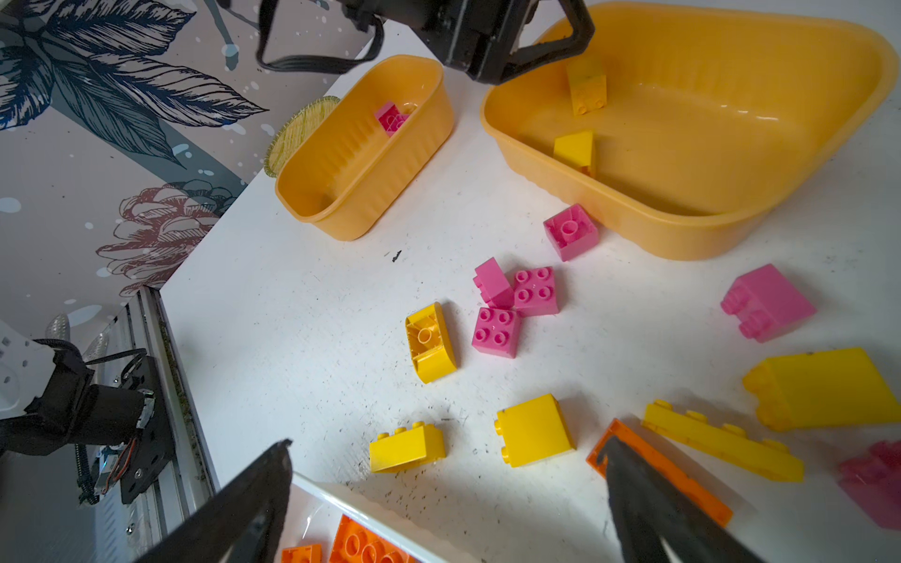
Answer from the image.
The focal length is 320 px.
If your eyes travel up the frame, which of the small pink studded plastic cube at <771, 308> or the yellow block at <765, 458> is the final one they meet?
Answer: the small pink studded plastic cube
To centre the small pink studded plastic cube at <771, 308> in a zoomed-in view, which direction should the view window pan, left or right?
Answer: right
